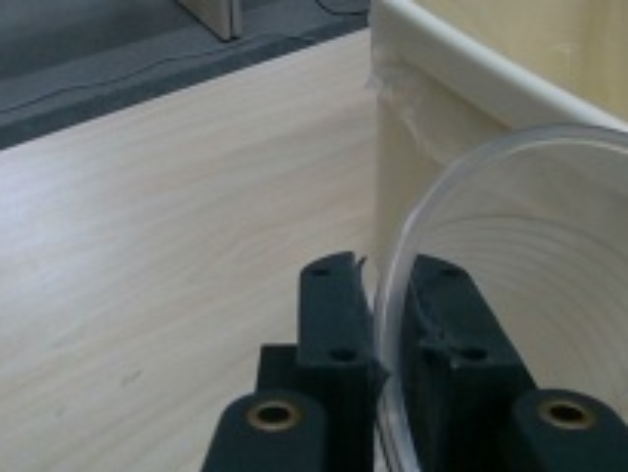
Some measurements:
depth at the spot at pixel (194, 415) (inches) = 11.4
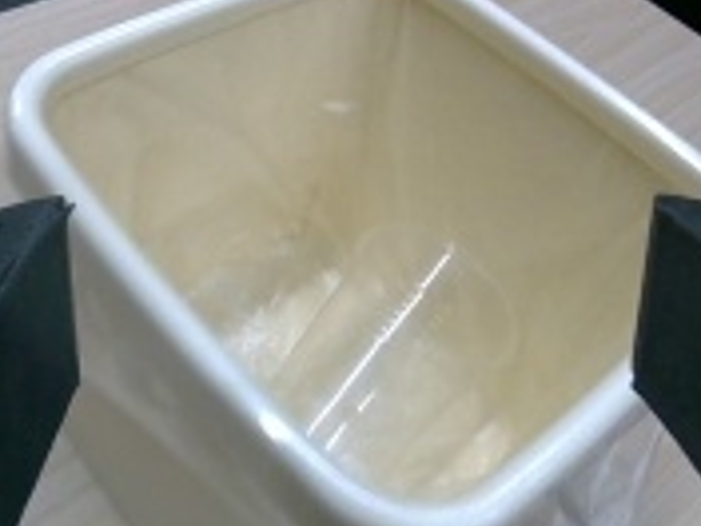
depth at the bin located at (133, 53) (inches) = 9.1
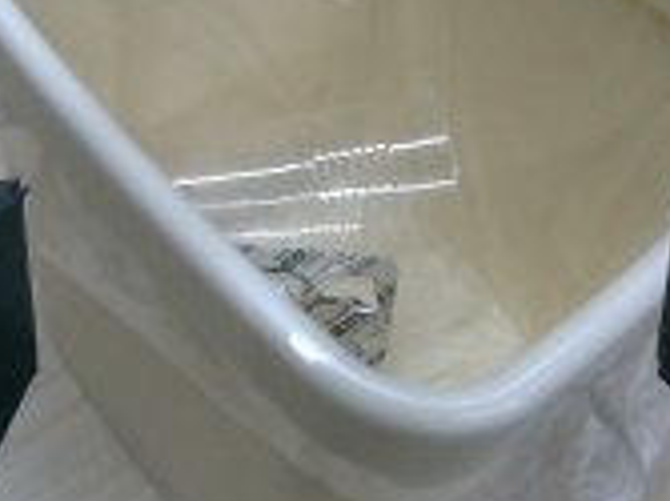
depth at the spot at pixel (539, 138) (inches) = 11.0
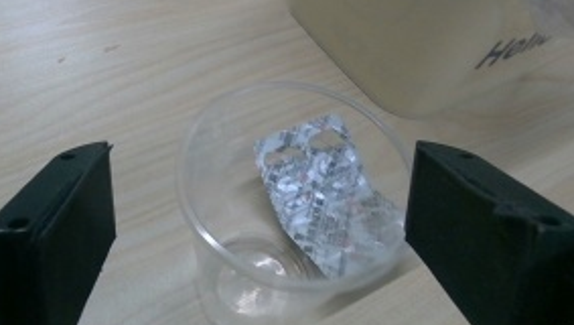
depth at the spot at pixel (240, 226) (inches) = 8.6
